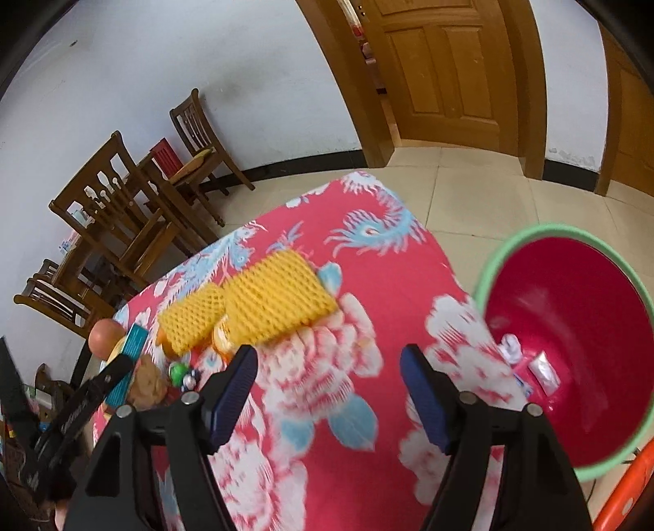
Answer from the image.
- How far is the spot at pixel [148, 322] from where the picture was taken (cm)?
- Looks like 31.3 cm.
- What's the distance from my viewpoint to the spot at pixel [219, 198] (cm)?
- Somewhere near 195.1 cm.
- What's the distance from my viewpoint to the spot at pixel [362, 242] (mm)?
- It's about 241 mm away.
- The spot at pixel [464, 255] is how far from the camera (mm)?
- 807 mm, roughly.
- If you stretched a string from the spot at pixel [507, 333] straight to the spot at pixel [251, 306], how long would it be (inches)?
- The distance is about 14.7 in.
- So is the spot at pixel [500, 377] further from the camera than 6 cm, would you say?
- yes
